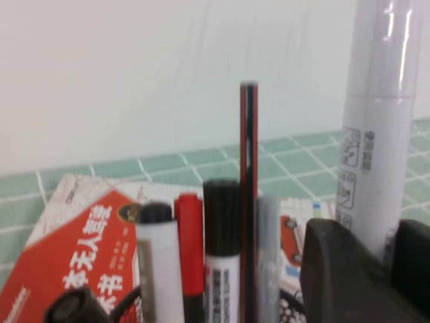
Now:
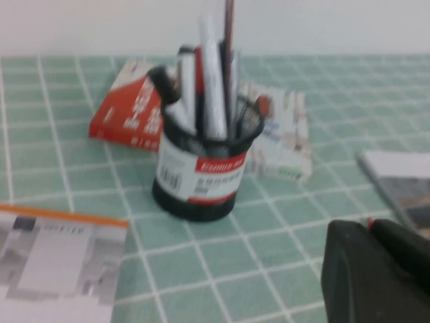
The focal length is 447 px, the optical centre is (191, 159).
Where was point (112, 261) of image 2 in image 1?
out of view
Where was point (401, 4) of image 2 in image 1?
out of view
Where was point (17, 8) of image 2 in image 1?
out of view
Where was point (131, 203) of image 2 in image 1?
out of view
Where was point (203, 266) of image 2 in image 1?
out of view
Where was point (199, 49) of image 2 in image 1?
[186, 212]
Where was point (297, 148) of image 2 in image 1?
hidden
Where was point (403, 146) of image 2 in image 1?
out of view
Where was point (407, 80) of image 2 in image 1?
out of view
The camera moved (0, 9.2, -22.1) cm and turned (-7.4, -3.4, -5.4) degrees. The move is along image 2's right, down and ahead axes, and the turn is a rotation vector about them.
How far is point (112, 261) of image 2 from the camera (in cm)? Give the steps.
Match in image 1: out of view, so can't triangulate
Depth ≈ 35.1 cm
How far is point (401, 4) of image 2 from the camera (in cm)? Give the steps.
Match in image 1: out of view, so can't triangulate
Depth ≈ 72.2 cm
